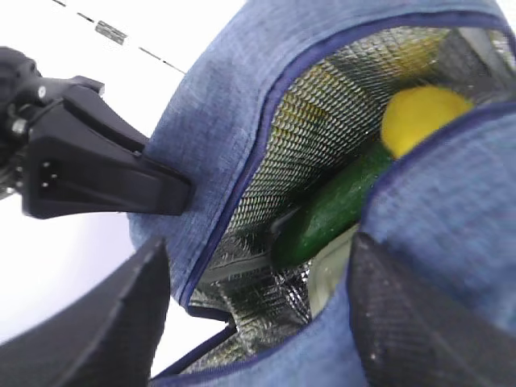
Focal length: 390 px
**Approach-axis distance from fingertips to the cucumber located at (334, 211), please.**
Roughly 130 millimeters.

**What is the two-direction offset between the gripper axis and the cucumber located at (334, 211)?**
The gripper should go 55 millimeters to the right and 56 millimeters down.

